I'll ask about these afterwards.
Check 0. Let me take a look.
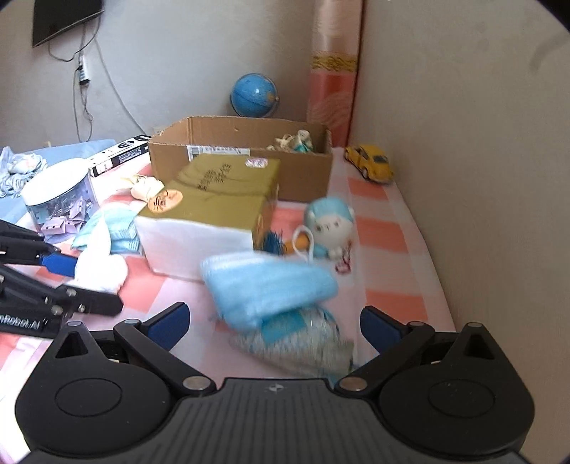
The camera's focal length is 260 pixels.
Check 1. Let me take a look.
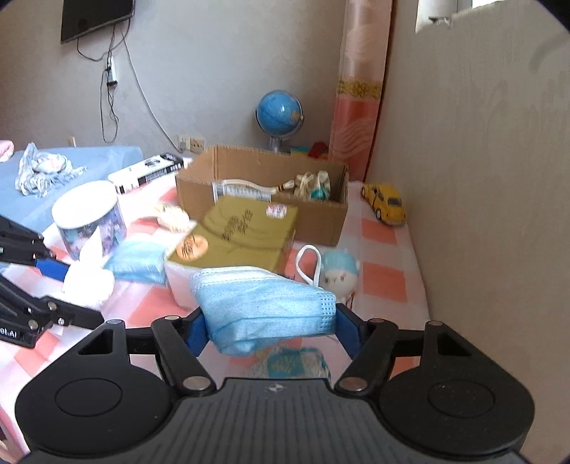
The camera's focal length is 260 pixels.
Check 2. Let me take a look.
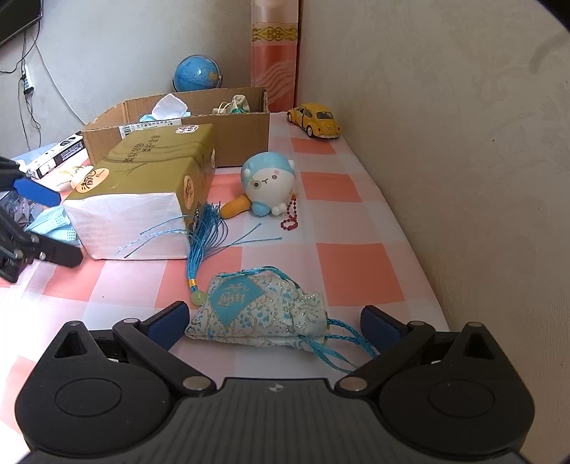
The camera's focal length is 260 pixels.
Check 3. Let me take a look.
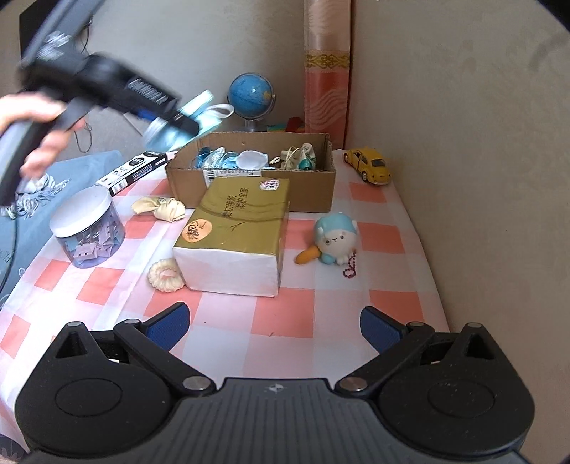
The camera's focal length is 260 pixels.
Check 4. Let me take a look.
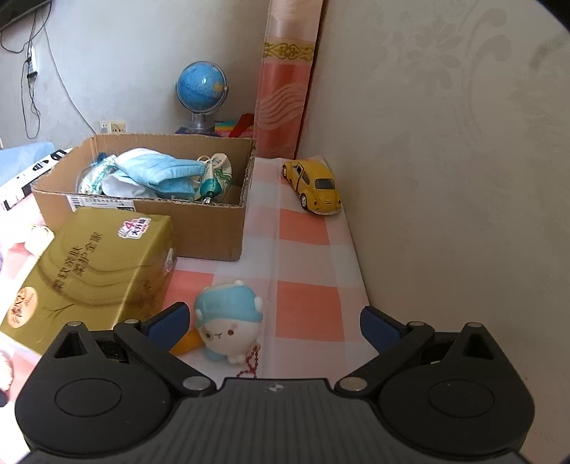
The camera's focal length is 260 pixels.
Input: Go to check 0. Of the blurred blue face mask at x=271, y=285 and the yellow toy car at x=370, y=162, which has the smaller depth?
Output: the blurred blue face mask
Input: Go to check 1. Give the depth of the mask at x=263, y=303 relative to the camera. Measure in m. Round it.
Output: around 0.11 meters
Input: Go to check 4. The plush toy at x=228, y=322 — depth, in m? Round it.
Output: around 0.15 meters
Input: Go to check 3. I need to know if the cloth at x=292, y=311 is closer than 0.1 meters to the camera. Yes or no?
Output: no
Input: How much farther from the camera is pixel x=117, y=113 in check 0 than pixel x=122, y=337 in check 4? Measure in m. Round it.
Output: 1.15 meters
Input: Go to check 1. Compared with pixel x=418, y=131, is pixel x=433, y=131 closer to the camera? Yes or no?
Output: yes
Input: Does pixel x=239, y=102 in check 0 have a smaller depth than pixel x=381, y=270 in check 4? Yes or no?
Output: no
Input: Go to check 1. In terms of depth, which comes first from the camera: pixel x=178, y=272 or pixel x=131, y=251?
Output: pixel x=178, y=272
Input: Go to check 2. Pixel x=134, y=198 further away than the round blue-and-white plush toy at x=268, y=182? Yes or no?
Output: no
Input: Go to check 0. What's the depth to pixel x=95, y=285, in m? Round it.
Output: around 0.16 meters
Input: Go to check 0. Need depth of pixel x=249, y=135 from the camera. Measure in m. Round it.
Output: around 0.39 meters
